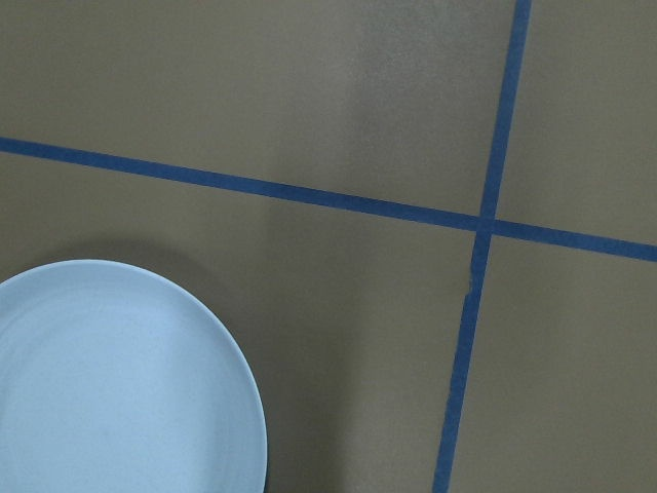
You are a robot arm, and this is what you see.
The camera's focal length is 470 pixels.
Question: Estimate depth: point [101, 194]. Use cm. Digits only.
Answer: 32.5

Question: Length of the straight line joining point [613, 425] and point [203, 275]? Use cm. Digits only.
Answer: 27.9

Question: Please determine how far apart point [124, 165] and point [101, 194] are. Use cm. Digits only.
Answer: 2.6

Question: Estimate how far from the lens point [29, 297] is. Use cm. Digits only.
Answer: 30.8

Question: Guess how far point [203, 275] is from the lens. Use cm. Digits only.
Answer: 31.9

